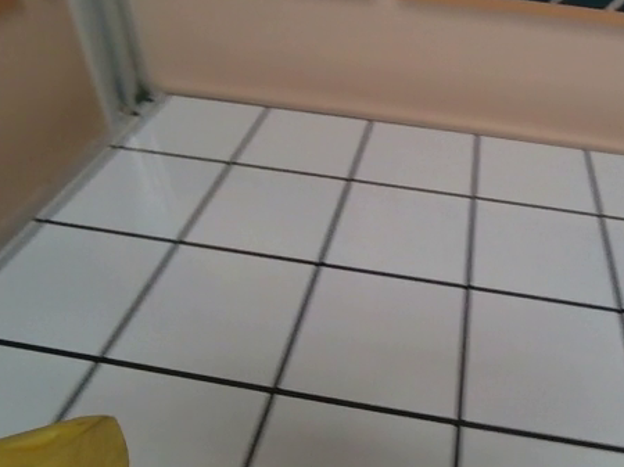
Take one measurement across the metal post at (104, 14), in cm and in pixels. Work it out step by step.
Real size ≈ 5.2 cm
Edge pixels: (73, 25), (129, 7)
Size in the image = √((129 − 73)² + (25 − 7)²) = 59 px
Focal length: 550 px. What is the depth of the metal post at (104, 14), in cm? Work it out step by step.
Distance from the camera = focal length × real size / size in the image = 550 × 5.2 / 59 = 48.5 cm
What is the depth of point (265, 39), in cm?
52.4
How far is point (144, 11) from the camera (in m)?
0.524
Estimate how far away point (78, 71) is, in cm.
50.6
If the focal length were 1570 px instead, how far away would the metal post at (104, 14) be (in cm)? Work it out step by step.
Distance from the camera = focal length × real size / size in the image = 1570 × 5.2 / 59 = 138.4 cm
